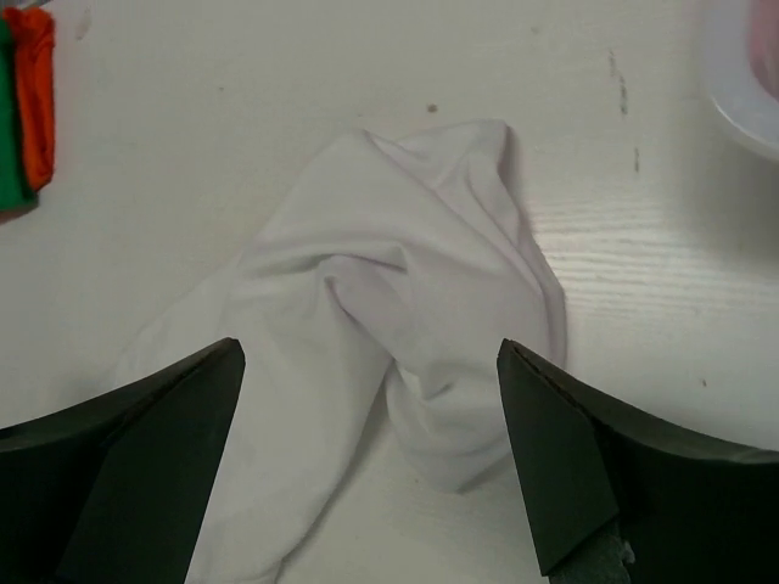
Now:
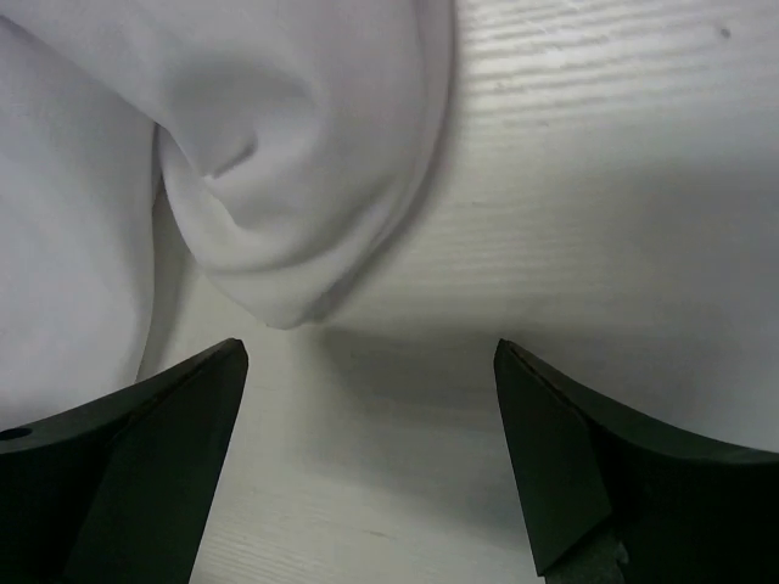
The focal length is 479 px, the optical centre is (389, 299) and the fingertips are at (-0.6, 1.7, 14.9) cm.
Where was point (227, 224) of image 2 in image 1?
[424, 427]
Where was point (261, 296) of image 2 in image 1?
[436, 470]
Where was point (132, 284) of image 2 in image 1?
[344, 448]
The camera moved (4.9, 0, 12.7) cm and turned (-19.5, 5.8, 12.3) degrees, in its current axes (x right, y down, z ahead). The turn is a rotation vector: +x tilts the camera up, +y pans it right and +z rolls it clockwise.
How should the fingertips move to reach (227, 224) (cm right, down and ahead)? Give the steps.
Match in image 1: (424, 427)
Lens distortion: small
Corrected for the turn = (424, 427) rotated by (19.5, -5.8, -12.3) degrees = (383, 257)
Parallax in x = 383 - 227 = 156 px
Pixels from centre = 383 - 389 = -6 px
Depth = (focal length · move right - pixels from centre · move ahead) / parallax = (479 · 4.9 - (-6) · 12.7) / 156 = (2347.1 - (-76.2)) / 156 = 2423.3 / 156 = 15.5 cm
Right of the camera = (x - centre x) · depth / focal length = (227 - 389) · 15.5 / 479 = -5.2 cm
Down from the camera = (y - centre y) · depth / focal length = (224 - 299) · 15.5 / 479 = -2.4 cm
From the fingertips = (right, down, depth) - fingertips = (-5.2, -2.4, 15.5) - (-0.6, 1.7, 14.9) = (-4.6, -4.1, 0.6) cm
Would closing now pinch that exact spot? no
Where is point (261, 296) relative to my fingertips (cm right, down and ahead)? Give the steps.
Match in image 1: (436, 470)
Lens distortion: small
Corrected for the turn = (436, 470) rotated by (19.5, -5.8, -12.3) degrees = (402, 293)
Parallax in x = 402 - 261 = 141 px
Pixels from centre = 402 - 389 = 13 px
Depth = (focal length · move right - pixels from centre · move ahead) / parallax = (479 · 4.9 - 13 · 12.7) / 141 = (2347.1 - 165.1) / 141 = 2182 / 141 = 15.5 cm
Right of the camera = (x - centre x) · depth / focal length = (261 - 389) · 15.5 / 479 = -4.1 cm
Down from the camera = (y - centre y) · depth / focal length = (296 - 299) · 15.5 / 479 = -0.1 cm
From the fingertips = (right, down, depth) - fingertips = (-4.1, -0.1, 15.5) - (-0.6, 1.7, 14.9) = (-3.5, -1.8, 0.6) cm
Would closing now pinch that exact spot? no
